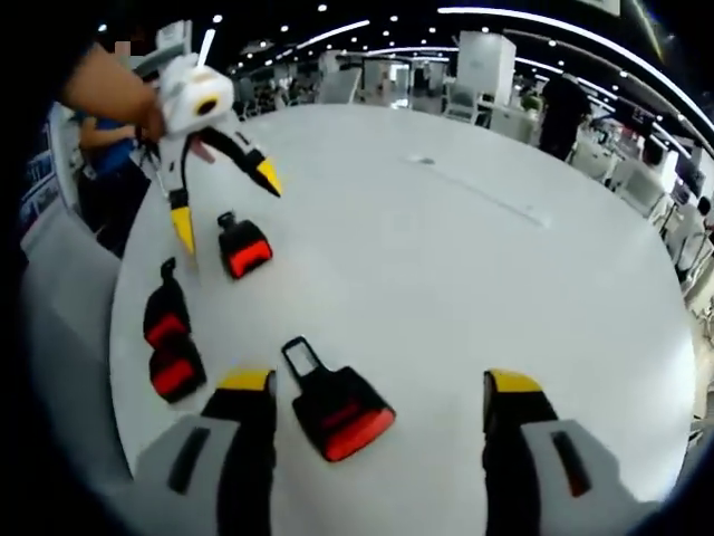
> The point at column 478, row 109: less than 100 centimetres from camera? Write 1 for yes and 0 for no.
0
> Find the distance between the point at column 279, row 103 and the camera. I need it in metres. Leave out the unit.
3.838
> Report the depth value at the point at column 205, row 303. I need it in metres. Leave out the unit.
0.200
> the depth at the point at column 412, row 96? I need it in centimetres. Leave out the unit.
439.4
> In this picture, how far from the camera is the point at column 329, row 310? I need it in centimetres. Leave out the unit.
19.4
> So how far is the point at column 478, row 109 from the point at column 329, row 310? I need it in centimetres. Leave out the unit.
340.2
